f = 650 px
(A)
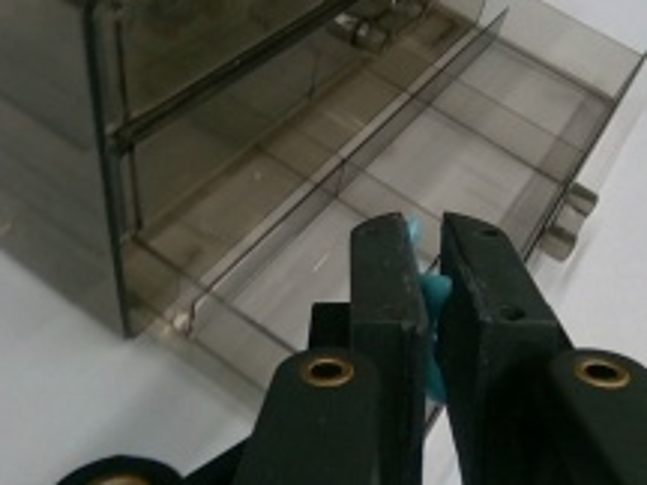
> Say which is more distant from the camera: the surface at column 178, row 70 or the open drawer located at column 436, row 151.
open drawer located at column 436, row 151
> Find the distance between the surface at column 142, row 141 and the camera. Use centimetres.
13.9
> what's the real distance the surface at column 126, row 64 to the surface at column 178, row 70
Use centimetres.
1.5
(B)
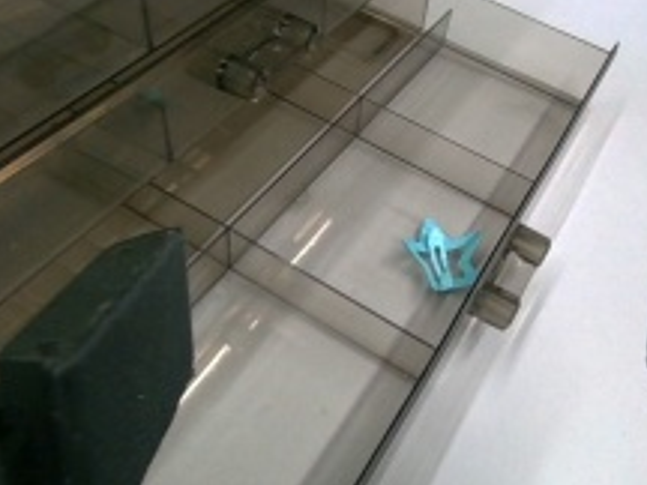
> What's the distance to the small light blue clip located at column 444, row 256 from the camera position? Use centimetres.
19.7
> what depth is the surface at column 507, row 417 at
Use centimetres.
17.0
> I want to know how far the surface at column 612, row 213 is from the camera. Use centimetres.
21.9
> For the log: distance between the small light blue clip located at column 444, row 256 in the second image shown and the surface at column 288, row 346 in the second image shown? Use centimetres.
5.5
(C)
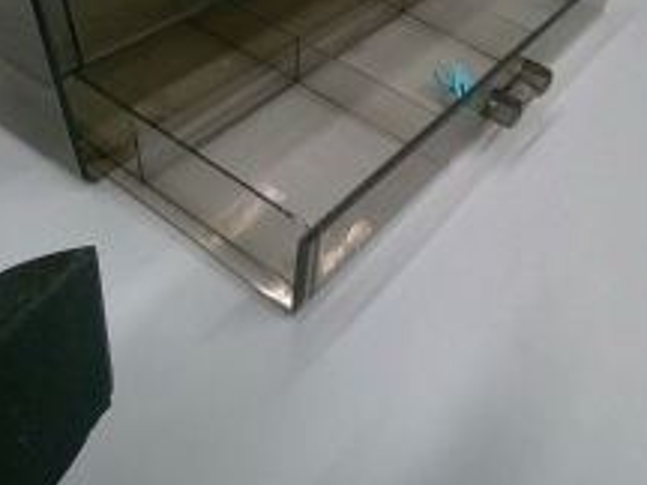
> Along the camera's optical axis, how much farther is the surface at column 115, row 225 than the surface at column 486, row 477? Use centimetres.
4.2
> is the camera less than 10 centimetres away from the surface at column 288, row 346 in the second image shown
no
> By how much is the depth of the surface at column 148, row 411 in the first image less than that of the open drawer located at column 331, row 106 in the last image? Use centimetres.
6.4
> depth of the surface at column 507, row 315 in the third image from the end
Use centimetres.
7.8
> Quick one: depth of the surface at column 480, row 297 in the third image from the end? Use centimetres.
8.0
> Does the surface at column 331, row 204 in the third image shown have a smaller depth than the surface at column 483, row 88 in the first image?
yes
